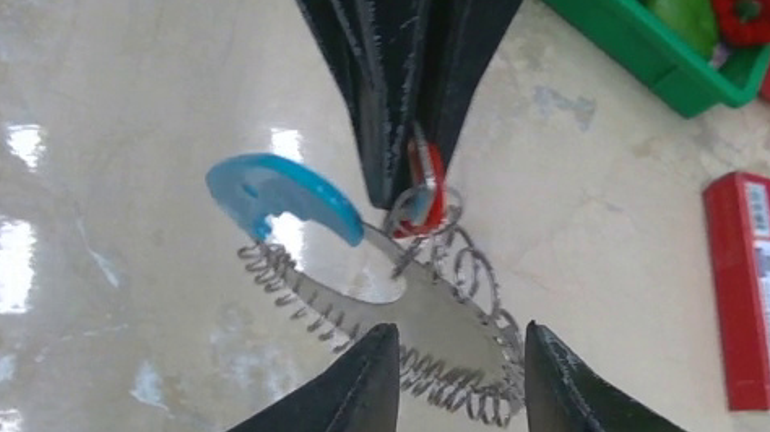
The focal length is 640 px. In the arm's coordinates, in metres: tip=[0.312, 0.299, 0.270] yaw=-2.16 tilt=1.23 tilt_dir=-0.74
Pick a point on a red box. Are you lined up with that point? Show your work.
Red box: at (765, 343)
Going straight down, the gripper lands at: (294, 416)
Error right in the picture ≈ 0.328 m
Error up in the picture ≈ 0.060 m
Picture right, in the arm's axes = (cos(yaw), sin(yaw)) = (cos(-2.16), sin(-2.16)) = (-0.556, -0.831)
Picture up, in the arm's axes = (-sin(yaw), cos(yaw)) = (0.831, -0.556)
Move = error right × picture right + error up × picture up = 0.328 × (-0.556, -0.831) + 0.060 × (0.831, -0.556) = (-0.133, -0.306) m
Target = tip + move = (0.312, 0.299) + (-0.133, -0.306) = (0.179, -0.007) m
Distance to move = √((-0.133)² + (-0.306)²) = 0.334 m
Lined up (within 0.02 m)? 0.334 ≥ 0.02, so no
